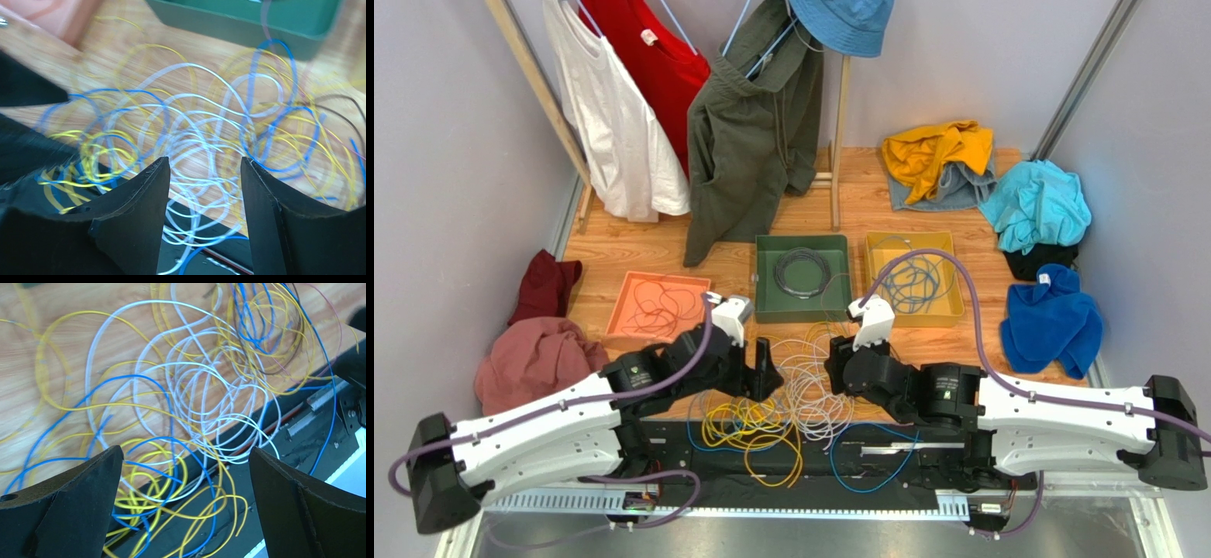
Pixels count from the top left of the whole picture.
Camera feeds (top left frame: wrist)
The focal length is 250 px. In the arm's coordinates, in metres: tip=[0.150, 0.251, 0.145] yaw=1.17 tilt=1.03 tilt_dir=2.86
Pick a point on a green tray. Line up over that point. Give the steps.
Green tray: at (239, 25)
Going straight down, the gripper lands at: (229, 166)
Error right in the image: about 0.019 m
Error up in the image: about 0.142 m
Image right, in the arm's axes = (cos(yaw), sin(yaw)) = (cos(1.17), sin(1.17)) = (0.390, 0.921)
Image up, in the arm's axes = (-sin(yaw), cos(yaw)) = (-0.921, 0.390)
Move = error right * image right + error up * image up = 0.019 * (0.390, 0.921) + 0.142 * (-0.921, 0.390) = (-0.123, 0.073) m
Goal = tip + move = (0.150, 0.251) + (-0.123, 0.073) = (0.027, 0.324) m
Distance to move = sqrt((-0.123)^2 + 0.073^2) = 0.143 m
Lined up before the move (within 0.02 m)? 0.143 >= 0.02, so no
